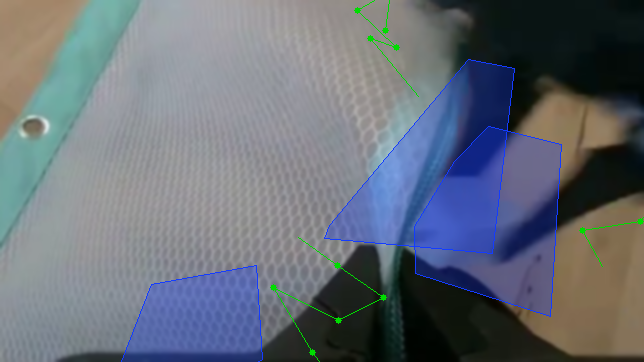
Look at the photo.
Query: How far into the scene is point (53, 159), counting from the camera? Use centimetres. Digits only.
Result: 22.4
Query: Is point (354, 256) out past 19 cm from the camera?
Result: no
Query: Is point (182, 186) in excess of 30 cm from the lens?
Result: no
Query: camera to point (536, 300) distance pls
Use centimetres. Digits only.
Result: 30.5
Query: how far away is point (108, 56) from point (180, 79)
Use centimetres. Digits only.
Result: 4.9
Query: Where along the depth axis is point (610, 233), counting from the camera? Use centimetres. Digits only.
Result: 35.0
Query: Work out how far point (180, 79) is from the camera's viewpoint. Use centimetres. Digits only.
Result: 24.0
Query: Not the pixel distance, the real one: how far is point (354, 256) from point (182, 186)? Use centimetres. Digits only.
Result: 13.7
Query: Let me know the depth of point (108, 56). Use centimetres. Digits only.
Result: 25.3
